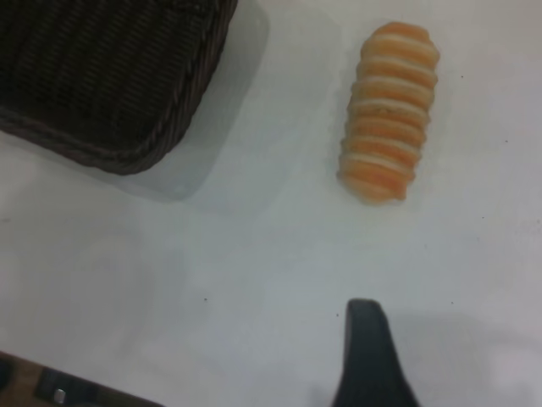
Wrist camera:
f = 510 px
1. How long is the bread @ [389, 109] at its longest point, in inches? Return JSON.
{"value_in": 6}
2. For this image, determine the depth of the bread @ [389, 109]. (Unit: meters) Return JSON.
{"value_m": 0.39}
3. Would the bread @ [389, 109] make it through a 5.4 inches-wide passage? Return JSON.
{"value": true}
